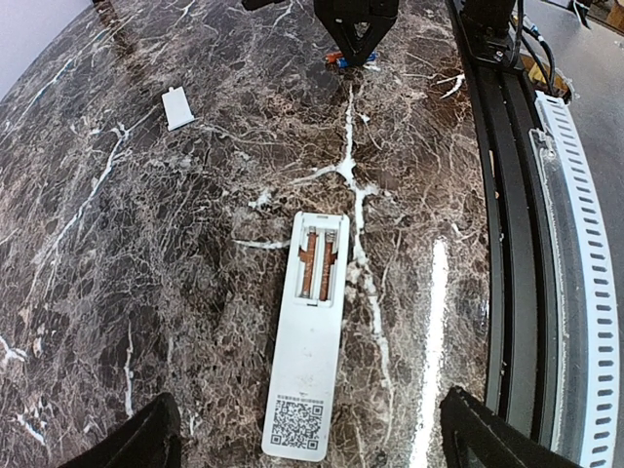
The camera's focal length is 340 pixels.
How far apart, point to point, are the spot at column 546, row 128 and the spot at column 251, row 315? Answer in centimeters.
31.9 centimeters
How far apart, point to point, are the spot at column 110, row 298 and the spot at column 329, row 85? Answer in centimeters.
26.5 centimeters
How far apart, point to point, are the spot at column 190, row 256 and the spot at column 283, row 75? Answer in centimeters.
20.0 centimeters
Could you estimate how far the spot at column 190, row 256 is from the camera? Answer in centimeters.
22.8 centimeters
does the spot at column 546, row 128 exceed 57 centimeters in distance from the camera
Nope
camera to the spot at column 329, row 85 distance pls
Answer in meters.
0.296 meters
